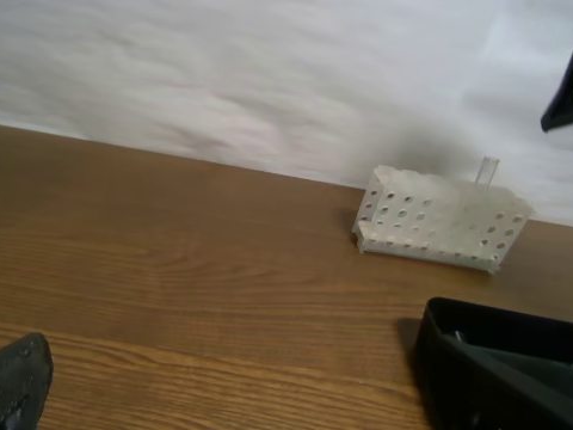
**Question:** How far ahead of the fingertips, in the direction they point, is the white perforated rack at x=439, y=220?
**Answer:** roughly 0.354 metres

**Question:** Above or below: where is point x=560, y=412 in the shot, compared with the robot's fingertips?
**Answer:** below

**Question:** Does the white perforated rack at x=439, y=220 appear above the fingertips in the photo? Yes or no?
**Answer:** yes

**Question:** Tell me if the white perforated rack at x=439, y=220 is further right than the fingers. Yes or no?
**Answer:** yes

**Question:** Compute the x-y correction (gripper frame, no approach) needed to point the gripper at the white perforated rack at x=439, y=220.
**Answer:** 0.220 metres to the right, 0.137 metres down

